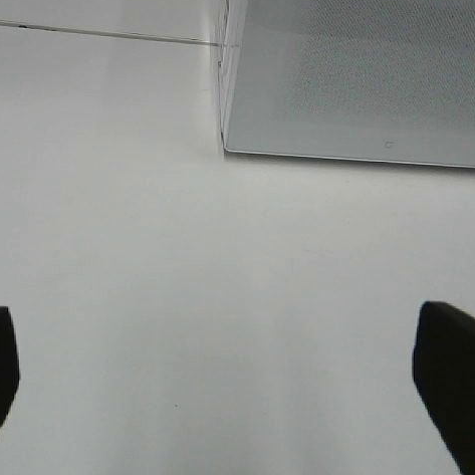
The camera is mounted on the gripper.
Operator: In the wrist view, how should the gripper be shifted to sit in line with the microwave at (382, 74)?
A: right by 16 centimetres, then down by 3 centimetres
B: right by 16 centimetres, then up by 3 centimetres
C: left by 16 centimetres, then down by 3 centimetres
D: left by 16 centimetres, then up by 3 centimetres
Robot: B
Operator: Still short of the microwave at (382, 74) after the jaws advance 20 centimetres straight ahead?
A: Yes
B: No
Robot: A
